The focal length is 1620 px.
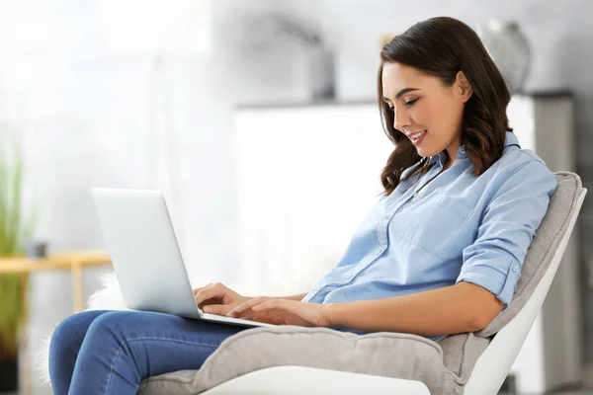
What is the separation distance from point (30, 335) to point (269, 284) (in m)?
2.91

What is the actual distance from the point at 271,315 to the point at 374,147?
3199 millimetres

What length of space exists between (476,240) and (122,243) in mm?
643

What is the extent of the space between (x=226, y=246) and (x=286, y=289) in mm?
3077

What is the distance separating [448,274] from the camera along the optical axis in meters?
3.01

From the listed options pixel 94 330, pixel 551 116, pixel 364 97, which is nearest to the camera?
pixel 94 330

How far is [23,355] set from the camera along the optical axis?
271 inches

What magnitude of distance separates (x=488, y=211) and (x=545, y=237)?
0.40ft

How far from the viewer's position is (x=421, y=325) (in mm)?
2816

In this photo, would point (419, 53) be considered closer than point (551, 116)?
Yes

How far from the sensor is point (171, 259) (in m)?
2.74

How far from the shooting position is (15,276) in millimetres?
6654

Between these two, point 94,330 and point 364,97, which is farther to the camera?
point 364,97

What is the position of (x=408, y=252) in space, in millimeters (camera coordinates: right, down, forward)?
(212, 104, 3053)

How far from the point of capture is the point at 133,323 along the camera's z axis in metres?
2.71

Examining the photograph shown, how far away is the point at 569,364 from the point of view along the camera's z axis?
229 inches

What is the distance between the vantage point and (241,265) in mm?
6590

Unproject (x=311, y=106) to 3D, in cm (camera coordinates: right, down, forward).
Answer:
(6, -35, 624)

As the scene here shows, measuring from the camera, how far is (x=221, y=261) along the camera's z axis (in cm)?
744

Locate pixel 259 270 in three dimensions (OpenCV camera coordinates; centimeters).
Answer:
(-15, 29, 647)

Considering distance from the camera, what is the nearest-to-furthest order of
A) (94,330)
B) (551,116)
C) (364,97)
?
(94,330) → (551,116) → (364,97)

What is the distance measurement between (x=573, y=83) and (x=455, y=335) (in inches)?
127

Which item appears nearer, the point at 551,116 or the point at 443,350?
the point at 443,350
